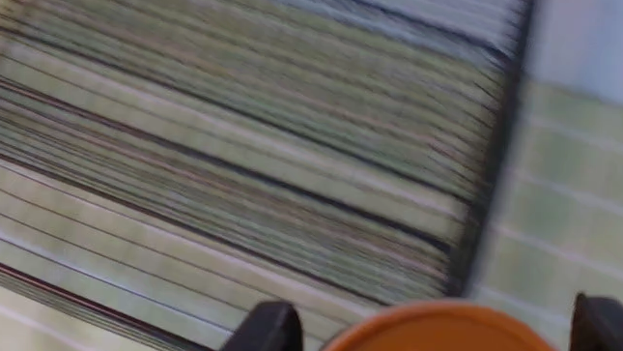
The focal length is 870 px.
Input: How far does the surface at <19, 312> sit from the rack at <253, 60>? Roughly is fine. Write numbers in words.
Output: twenty-two centimetres
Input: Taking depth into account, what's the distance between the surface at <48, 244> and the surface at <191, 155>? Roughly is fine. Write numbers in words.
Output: ten centimetres
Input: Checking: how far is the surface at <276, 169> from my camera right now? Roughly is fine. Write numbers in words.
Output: fifty-seven centimetres
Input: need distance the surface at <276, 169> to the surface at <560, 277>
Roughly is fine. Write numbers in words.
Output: nineteen centimetres
